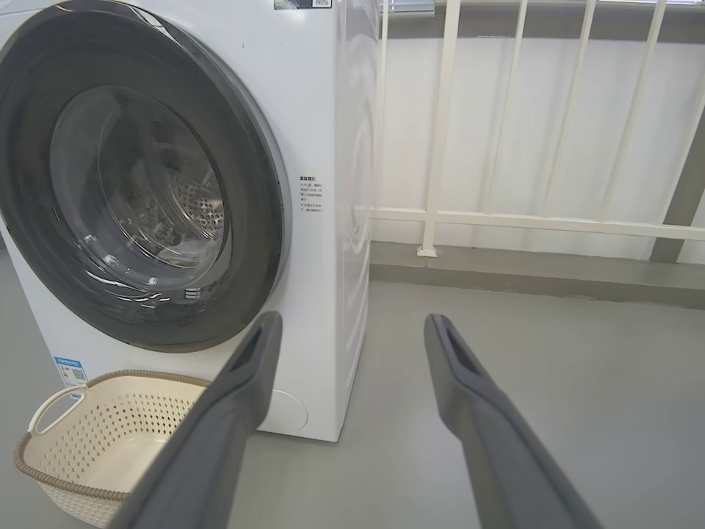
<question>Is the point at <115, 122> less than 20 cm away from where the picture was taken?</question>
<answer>no</answer>
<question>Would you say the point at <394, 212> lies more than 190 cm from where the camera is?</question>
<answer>no</answer>
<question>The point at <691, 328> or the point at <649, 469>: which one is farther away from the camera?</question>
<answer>the point at <691, 328></answer>
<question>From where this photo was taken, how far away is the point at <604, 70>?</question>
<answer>around 105.5 cm</answer>
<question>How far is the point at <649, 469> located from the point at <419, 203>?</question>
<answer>around 87.7 cm</answer>
